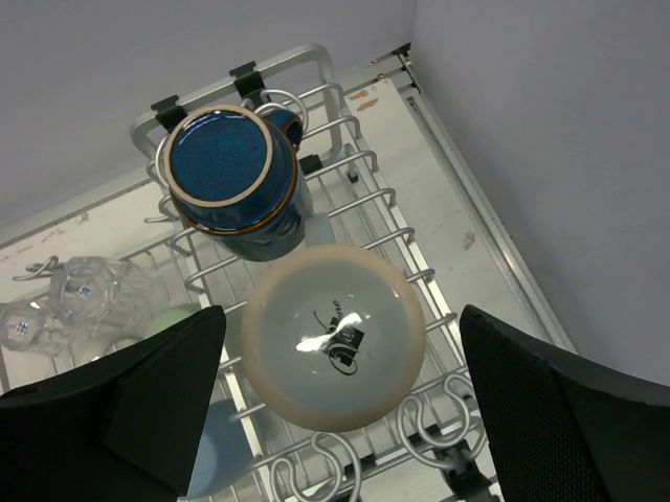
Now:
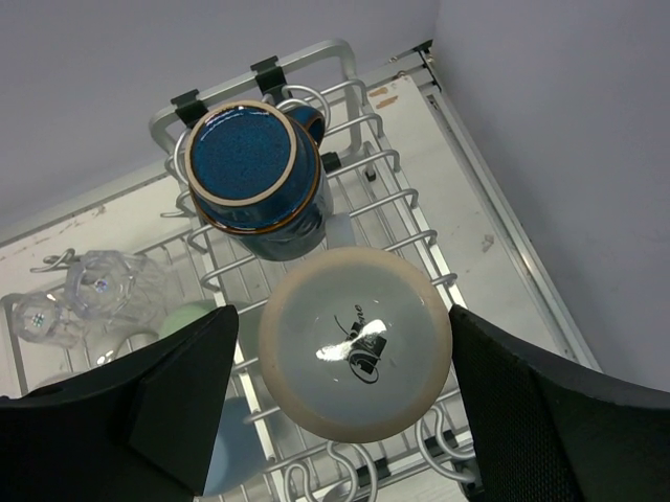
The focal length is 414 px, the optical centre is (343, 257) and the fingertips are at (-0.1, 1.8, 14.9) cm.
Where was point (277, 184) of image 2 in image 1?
[255, 185]
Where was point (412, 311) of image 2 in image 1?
[388, 304]
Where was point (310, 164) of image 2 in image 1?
[287, 165]
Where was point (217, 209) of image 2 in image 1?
[197, 211]
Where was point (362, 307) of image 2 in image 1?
[340, 303]
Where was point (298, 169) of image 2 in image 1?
[275, 170]
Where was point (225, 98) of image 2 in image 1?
[205, 103]
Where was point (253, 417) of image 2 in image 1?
[239, 415]
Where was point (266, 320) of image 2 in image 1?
[247, 317]
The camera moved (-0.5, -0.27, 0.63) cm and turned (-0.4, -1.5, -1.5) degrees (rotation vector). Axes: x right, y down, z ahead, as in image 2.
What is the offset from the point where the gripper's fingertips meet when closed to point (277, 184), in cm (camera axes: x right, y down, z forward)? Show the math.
Match in image 1: (255, 185)
Lens distortion: small
Without the rotation = (255, 185) rotated by (0.4, 1.5, 1.5) degrees = (268, 180)
Parallax in x = 268 - 277 = -9 px, too small to triangulate
Depth ≈ 17.4 cm
Right of the camera = (x - centre x) · depth / focal length = (277 - 343) · 17.4 / 414 = -2.8 cm
Down from the camera = (y - centre y) · depth / focal length = (184 - 257) · 17.4 / 414 = -3.1 cm
Offset = (right, down, depth) - fingertips = (-2.8, -3.1, 17.4) - (-0.1, 1.8, 14.9) = (-2.7, -4.9, 2.5) cm
Between the fingers? no
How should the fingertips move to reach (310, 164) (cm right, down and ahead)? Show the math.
Match in image 1: (287, 165)
Lens distortion: small
Without the rotation = (287, 165) rotated by (0.4, 1.5, 1.5) degrees = (300, 161)
Parallax in x = 300 - 310 = -10 px
Pixels from centre = 300 - 343 = -43 px
Depth = (focal length · move right - pixels from centre · move ahead) / parallax = (414 · (-0.5) - (-43) · 0.63) / (-10) = (-207 - (-27.09)) / (-10) = -179.91 / (-10) = 18.0 cm
Right of the camera = (x - centre x) · depth / focal length = (310 - 343) · 18.0 / 414 = -1.4 cm
Down from the camera = (y - centre y) · depth / focal length = (164 - 257) · 18.0 / 414 = -4.0 cm
Offset = (right, down, depth) - fingertips = (-1.4, -4.0, 18.0) - (-0.1, 1.8, 14.9) = (-1.3, -5.8, 3.1) cm
Between the fingers? no
